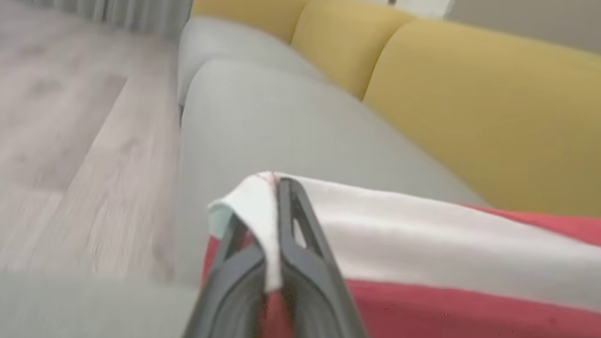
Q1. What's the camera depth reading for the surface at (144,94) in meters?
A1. 1.91 meters

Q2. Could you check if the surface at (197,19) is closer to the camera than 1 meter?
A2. nope

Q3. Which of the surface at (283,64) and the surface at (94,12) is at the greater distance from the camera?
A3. the surface at (94,12)

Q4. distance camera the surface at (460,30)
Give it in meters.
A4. 1.27 meters

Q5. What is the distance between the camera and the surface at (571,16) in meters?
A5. 1.24 meters

